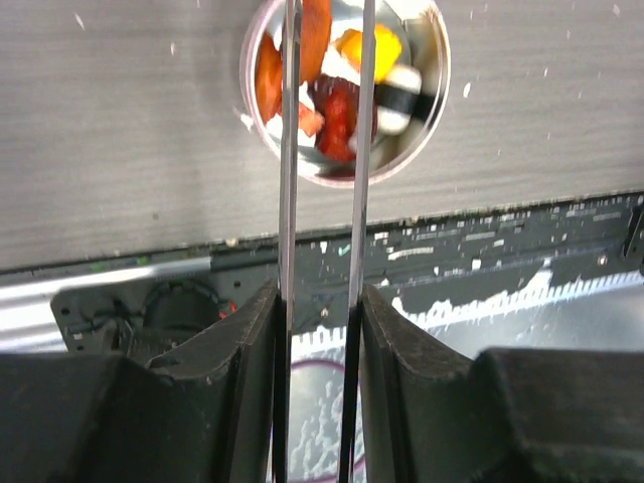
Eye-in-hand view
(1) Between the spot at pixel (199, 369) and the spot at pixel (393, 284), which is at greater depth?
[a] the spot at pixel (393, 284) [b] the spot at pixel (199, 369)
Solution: [a] the spot at pixel (393, 284)
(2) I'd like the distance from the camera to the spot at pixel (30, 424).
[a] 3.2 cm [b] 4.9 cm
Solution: [a] 3.2 cm
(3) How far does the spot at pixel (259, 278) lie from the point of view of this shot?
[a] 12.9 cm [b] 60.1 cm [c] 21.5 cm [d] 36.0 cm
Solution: [d] 36.0 cm
